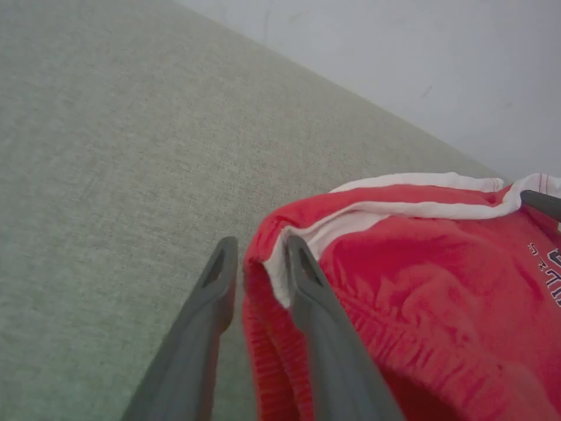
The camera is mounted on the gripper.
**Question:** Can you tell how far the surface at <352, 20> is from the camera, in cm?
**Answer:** 37.7 cm

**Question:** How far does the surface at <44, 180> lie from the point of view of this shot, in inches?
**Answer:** 4.6 in

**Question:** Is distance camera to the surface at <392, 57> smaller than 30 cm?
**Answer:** No

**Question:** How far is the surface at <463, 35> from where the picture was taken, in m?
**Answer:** 0.374 m

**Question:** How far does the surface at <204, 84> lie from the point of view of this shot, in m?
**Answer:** 0.191 m

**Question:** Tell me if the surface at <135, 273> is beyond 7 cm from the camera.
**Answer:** Yes

